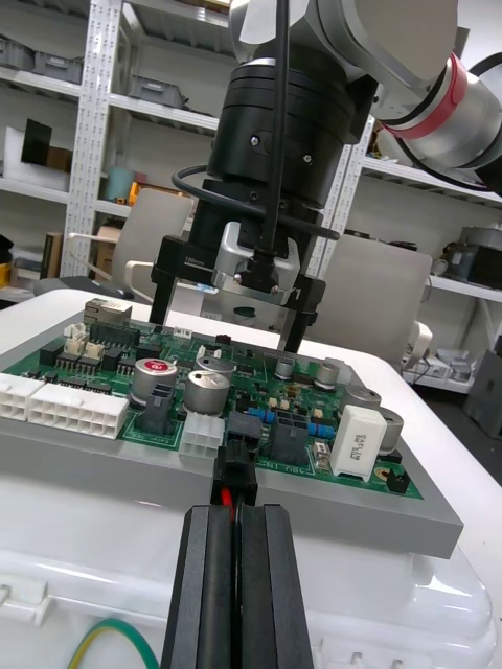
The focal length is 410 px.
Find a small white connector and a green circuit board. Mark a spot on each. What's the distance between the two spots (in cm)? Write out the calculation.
Small white connector: at (199, 435), depth ≈ 14.5 cm
Green circuit board: at (253, 377), depth ≈ 22.3 cm
Offset in the image plane ≈ 2.4 cm
Depth offset = 22.3 − 14.5 = 7.8 cm
Total distance = √(offset in the image plane² + depth offset²) = √(2.4² + 7.8²) = 8.2 cm
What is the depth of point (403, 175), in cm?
239.5
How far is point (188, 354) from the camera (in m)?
0.24
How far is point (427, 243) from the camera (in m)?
2.96
